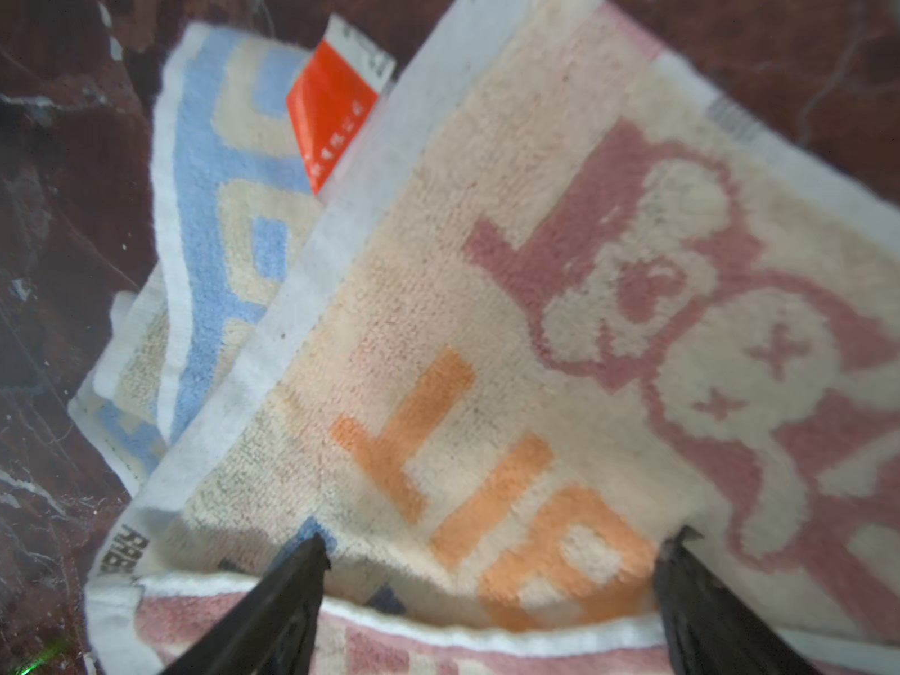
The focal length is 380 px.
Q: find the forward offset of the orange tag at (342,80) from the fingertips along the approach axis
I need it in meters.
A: 0.041 m in the pointing direction.
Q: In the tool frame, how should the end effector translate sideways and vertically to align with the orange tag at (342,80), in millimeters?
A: Shift 31 mm to the left and 98 mm up.
